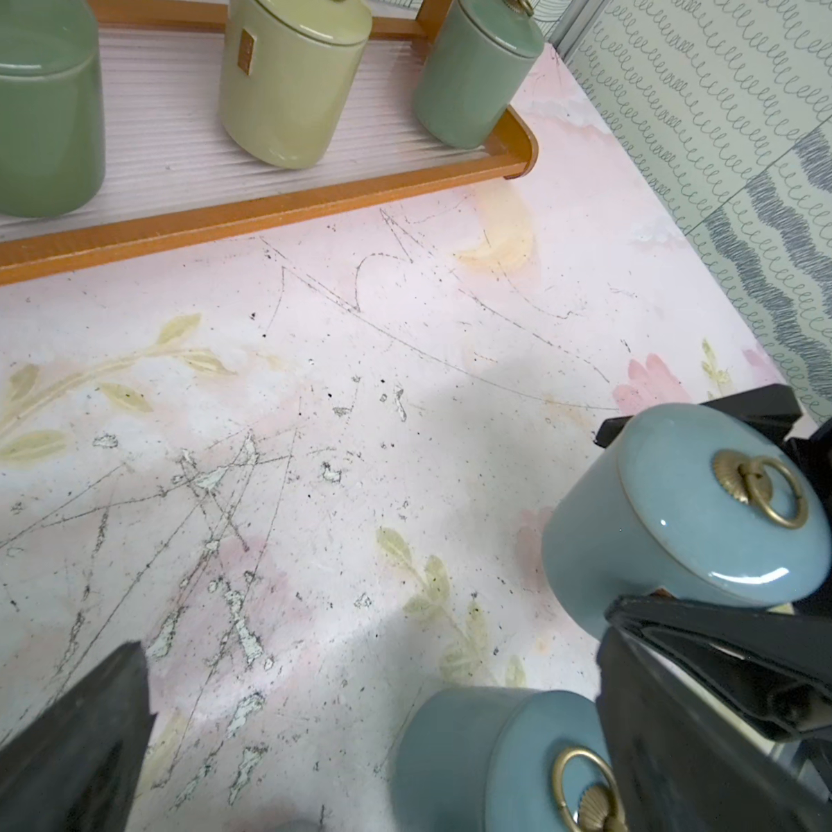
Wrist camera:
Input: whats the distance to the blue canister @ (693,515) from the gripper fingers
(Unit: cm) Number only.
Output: 13.4
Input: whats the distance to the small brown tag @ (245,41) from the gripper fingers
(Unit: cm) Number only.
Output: 29.9
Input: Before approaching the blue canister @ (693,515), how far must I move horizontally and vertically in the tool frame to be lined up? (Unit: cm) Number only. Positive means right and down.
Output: [11.3, 2.0]
